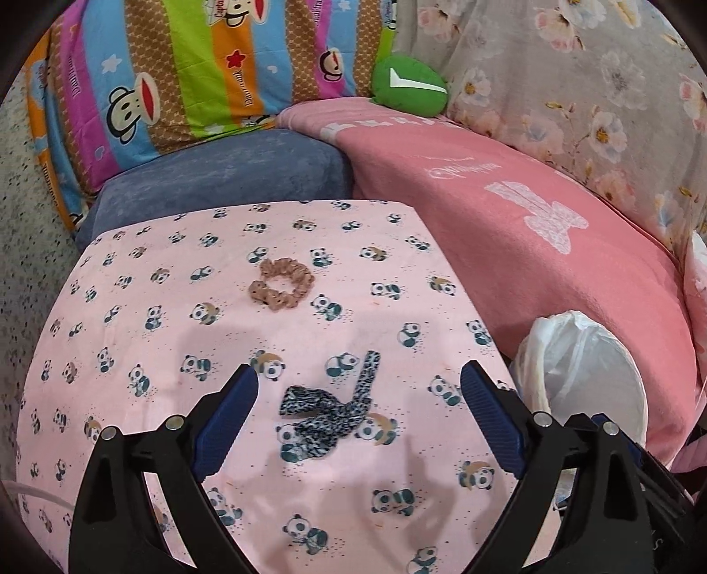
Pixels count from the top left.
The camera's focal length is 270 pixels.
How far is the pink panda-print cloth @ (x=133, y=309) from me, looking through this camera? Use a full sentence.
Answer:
Looking through the camera, the pink panda-print cloth @ (x=133, y=309) is about 25.5 cm away.
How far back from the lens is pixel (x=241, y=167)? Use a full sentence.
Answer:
From where the picture was taken, pixel (x=241, y=167) is about 58.5 cm away.
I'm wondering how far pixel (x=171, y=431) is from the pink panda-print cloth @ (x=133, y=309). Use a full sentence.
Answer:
In the real scene, the pink panda-print cloth @ (x=133, y=309) and pixel (x=171, y=431) are separated by 30.2 cm, point to point.
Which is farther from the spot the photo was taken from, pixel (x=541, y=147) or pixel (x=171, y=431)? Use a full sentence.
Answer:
Between pixel (x=541, y=147) and pixel (x=171, y=431), the greater distance from the camera belongs to pixel (x=541, y=147).
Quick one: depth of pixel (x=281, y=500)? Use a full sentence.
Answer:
From where the picture was taken, pixel (x=281, y=500) is about 15.7 cm away.
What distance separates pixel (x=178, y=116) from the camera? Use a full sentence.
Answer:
The estimated depth of pixel (x=178, y=116) from the camera is 57.6 cm.
